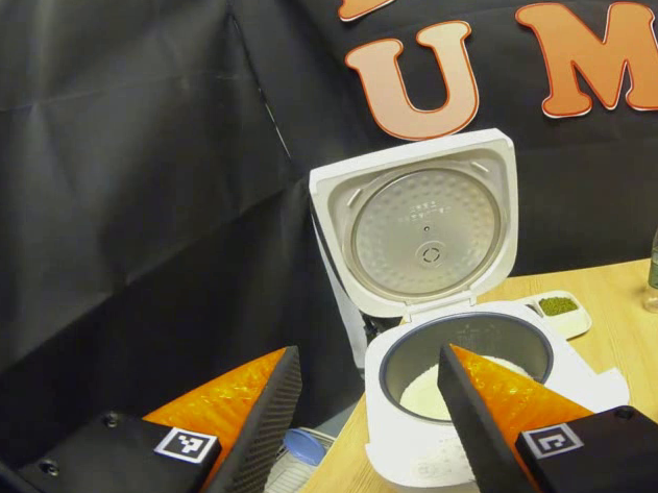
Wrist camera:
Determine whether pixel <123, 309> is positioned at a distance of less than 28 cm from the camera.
no

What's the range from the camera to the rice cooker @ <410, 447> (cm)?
The estimated depth of the rice cooker @ <410, 447> from the camera is 25.5 cm.

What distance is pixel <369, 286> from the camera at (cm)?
The z-distance from the camera to pixel <369, 286> is 42.4 cm.

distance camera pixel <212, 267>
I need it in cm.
The camera is separated from pixel <212, 267> by 71.1 cm.

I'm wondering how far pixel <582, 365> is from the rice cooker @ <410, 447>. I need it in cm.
The real-world distance between the rice cooker @ <410, 447> and pixel <582, 365> is approximately 19.6 cm.

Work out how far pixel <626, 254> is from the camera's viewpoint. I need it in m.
The z-distance from the camera to pixel <626, 254> is 0.559 m.

